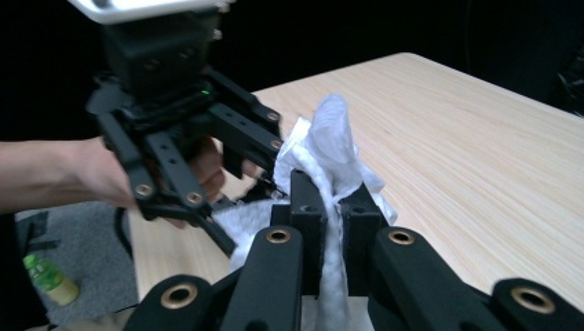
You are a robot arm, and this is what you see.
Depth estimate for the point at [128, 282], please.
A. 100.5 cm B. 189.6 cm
A

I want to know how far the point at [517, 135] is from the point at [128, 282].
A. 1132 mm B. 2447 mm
A

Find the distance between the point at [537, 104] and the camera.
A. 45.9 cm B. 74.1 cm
A

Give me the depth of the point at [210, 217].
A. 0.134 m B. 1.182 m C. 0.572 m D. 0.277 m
A

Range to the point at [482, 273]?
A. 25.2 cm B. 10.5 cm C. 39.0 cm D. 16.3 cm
A

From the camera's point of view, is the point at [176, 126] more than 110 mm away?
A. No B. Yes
B

